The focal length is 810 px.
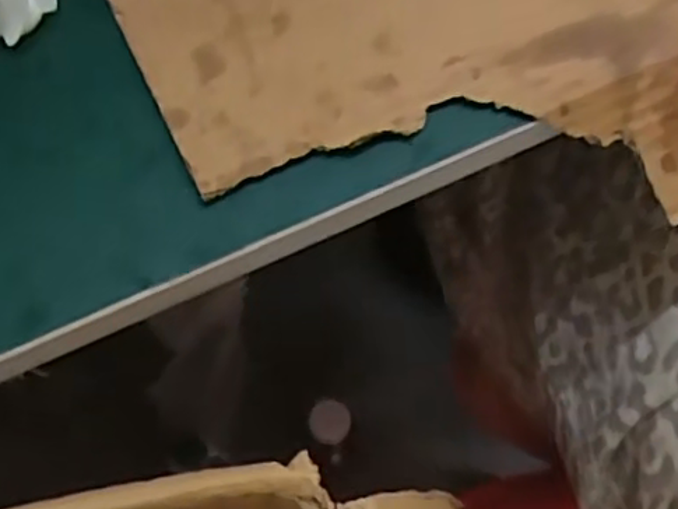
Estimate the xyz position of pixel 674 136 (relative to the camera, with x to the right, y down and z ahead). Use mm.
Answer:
(120, -43, 309)

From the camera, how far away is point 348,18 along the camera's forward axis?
29.6 centimetres

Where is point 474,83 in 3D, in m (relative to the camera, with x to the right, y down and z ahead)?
(0.047, -0.060, 0.289)

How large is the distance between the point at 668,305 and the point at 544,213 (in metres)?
0.076

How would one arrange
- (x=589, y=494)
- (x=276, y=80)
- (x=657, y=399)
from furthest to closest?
(x=589, y=494) > (x=657, y=399) > (x=276, y=80)

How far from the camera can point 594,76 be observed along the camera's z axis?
0.296 meters

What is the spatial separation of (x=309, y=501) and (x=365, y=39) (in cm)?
16.0

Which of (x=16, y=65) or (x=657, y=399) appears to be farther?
(x=657, y=399)

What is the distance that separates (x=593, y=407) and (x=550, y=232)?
0.094 meters

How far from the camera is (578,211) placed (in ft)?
1.439

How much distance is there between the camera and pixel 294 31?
29.3 cm

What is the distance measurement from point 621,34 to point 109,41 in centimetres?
18.5

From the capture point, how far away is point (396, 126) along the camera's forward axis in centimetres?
28.1

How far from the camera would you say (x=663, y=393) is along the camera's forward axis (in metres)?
0.405

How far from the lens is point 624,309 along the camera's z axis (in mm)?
428

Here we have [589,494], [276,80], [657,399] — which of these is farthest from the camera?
[589,494]

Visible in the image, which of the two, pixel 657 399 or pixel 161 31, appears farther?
pixel 657 399

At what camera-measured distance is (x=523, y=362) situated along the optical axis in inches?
25.44

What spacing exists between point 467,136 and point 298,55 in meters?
0.066

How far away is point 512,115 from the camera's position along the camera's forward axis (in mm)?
288

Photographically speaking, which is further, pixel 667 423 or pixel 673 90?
pixel 667 423

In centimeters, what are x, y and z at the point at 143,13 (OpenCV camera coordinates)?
(-7.2, -8.9, 29.2)

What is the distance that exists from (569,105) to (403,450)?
0.768 m
